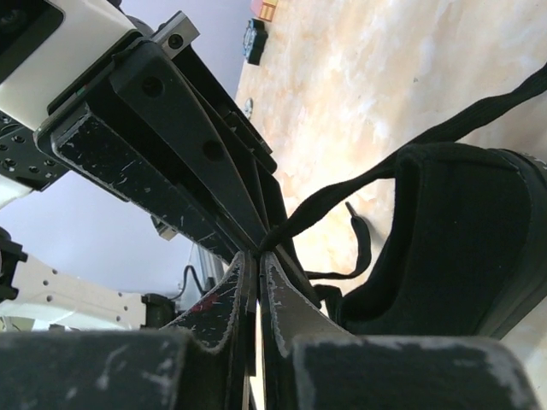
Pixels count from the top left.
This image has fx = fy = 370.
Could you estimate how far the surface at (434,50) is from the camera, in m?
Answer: 0.231 metres.
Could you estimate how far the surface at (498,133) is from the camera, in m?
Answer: 0.185 metres.
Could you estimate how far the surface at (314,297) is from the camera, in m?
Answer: 0.165 metres.
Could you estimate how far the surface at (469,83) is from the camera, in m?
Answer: 0.204 metres.
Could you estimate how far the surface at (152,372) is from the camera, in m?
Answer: 0.031 metres.
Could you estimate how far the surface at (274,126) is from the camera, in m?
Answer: 0.479 metres.
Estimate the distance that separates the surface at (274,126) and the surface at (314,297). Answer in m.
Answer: 0.345 metres.
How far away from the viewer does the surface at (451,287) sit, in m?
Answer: 0.147 metres.
